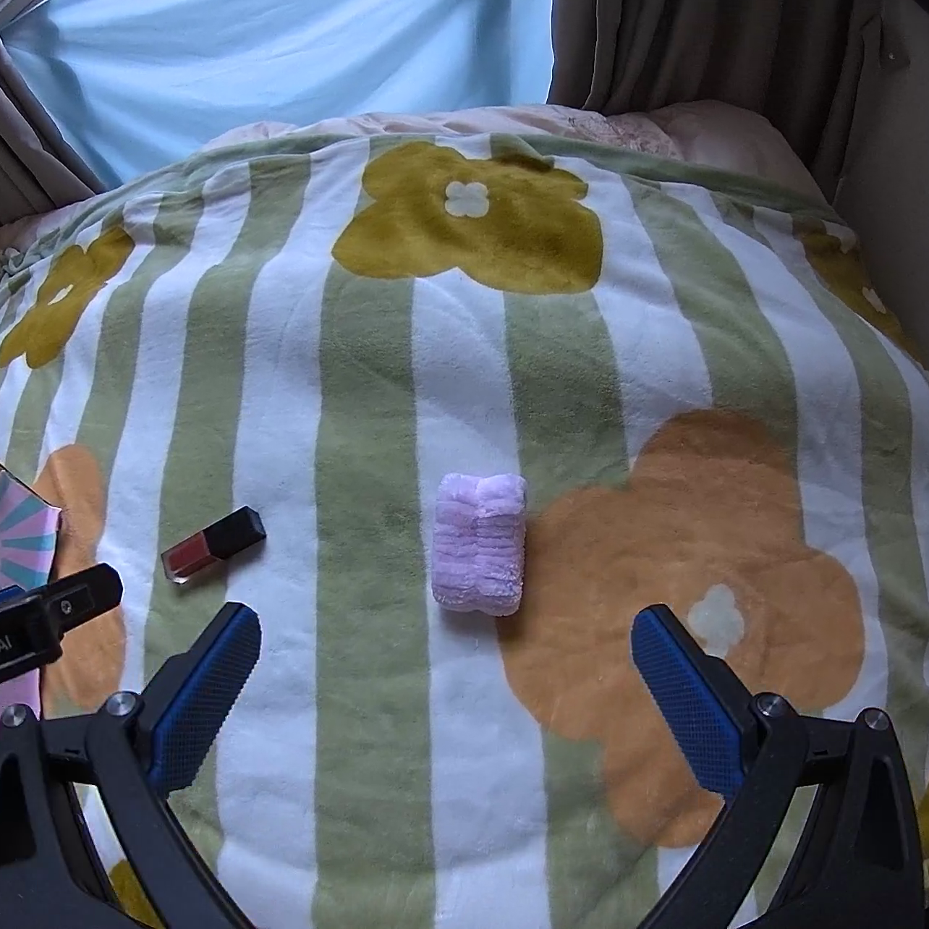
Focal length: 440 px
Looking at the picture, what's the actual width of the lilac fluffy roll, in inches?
2.1 in
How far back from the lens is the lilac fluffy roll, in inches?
9.5 in
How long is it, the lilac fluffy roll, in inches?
3.0 in
